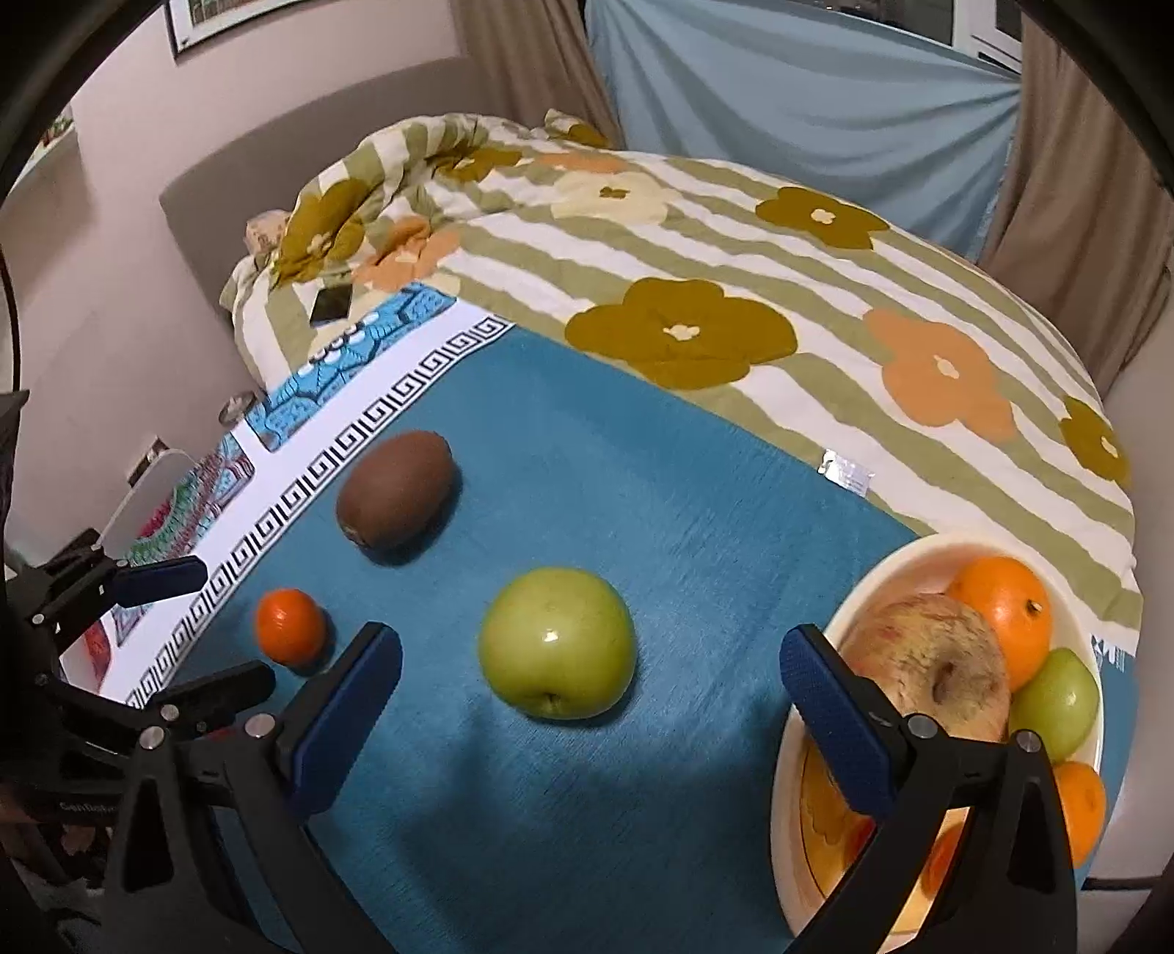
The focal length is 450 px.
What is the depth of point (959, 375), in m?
0.480
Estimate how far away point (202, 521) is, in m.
0.227
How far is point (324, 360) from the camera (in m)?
0.294
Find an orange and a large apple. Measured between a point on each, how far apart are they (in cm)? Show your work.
Orange: pixel (291, 624), depth ≈ 16.0 cm
Large apple: pixel (556, 643), depth ≈ 13.2 cm
Difference across the image ≈ 12.0 cm
Depth difference = 16.0 − 13.2 = 2.8 cm
Distance = √(difference across the image² + depth difference²) = √(12.0² + 2.8²) = 12.3 cm
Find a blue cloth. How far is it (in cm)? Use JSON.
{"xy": [483, 829], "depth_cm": 13.9}
